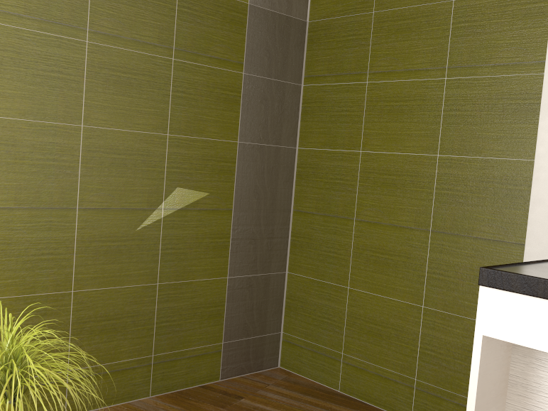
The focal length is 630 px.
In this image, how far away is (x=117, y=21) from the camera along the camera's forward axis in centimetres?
317

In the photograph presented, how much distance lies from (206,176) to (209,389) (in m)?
1.28

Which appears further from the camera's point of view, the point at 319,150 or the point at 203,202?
the point at 319,150

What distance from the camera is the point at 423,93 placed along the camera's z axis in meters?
3.54

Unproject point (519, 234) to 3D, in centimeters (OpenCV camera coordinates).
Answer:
(121, 14, 316)

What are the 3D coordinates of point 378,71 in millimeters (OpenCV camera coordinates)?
(617, -793, 3757)

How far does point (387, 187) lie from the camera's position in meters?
3.71

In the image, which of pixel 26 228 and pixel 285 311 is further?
pixel 285 311

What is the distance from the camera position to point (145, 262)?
11.3ft

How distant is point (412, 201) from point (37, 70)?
6.88 feet

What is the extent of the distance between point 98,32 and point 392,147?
1.75m

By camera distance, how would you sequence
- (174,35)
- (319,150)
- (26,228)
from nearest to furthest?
(26,228)
(174,35)
(319,150)

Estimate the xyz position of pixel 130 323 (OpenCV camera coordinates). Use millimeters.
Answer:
(-785, 647, 3420)

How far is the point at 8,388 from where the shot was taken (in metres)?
1.82

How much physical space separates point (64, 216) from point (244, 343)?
60.6 inches

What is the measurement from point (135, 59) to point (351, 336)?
2063 mm

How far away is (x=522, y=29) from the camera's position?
316 centimetres

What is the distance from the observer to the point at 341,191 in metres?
3.94

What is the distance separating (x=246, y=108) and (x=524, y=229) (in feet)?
5.62

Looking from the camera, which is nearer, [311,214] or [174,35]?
[174,35]

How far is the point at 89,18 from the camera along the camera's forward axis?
3.06 metres

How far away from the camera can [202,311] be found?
378 cm

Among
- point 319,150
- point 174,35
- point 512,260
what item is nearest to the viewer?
point 512,260
